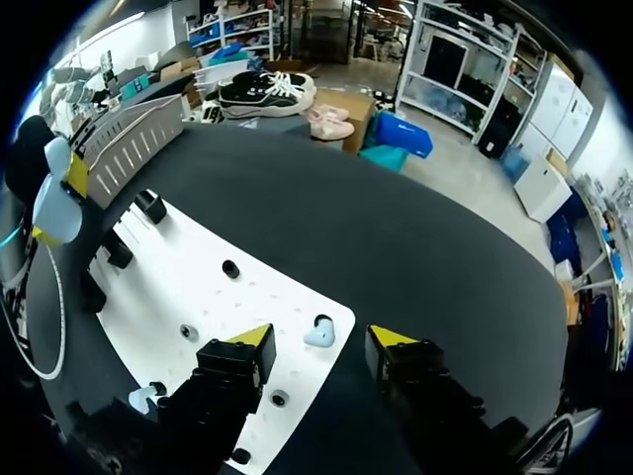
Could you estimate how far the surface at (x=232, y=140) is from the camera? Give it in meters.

The depth is 0.267 m.

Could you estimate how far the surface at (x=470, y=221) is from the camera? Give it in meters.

The depth is 0.211 m.

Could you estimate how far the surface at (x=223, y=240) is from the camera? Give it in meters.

The depth is 0.169 m.

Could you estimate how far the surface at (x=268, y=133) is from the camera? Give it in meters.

The depth is 0.277 m.

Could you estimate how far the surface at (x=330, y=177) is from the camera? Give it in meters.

The depth is 0.227 m.

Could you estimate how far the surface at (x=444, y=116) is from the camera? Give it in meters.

The depth is 1.957 m.

